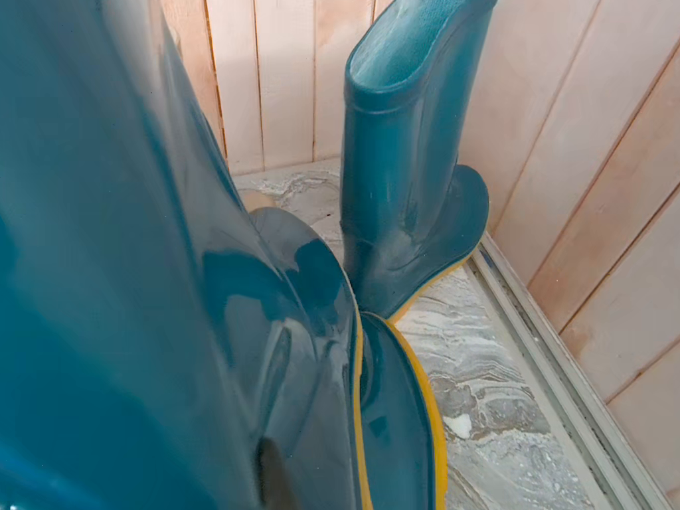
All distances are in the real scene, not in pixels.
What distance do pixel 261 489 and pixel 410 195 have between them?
25.0 centimetres

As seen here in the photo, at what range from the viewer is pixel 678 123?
1.196 feet

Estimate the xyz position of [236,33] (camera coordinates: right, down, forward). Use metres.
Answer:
(-0.116, -0.230, 0.464)

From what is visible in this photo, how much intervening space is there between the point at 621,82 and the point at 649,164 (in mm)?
63

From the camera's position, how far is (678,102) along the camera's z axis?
0.36 meters

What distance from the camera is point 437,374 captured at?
1.455ft

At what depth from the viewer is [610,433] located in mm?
462

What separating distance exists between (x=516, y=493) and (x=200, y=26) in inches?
19.32

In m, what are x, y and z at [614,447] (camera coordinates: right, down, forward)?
(0.224, 0.149, 0.456)

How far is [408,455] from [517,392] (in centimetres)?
15.6

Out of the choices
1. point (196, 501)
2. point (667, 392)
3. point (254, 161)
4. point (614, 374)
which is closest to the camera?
point (196, 501)

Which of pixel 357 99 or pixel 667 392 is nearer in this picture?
pixel 357 99

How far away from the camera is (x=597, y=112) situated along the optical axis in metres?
0.42

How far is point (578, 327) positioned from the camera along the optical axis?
496 mm

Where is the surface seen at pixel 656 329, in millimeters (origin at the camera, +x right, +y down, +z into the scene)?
(239, 51, 419)

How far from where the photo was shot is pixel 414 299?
0.46 meters

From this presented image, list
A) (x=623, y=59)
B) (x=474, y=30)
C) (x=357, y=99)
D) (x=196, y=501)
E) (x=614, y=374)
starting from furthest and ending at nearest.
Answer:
(x=614, y=374)
(x=623, y=59)
(x=474, y=30)
(x=357, y=99)
(x=196, y=501)

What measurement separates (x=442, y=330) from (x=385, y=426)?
16.1 centimetres

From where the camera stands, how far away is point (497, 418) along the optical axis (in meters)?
0.43

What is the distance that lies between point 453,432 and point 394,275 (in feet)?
0.44

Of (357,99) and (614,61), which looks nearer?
(357,99)

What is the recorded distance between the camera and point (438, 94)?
0.29 metres

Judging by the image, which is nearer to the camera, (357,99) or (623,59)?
(357,99)
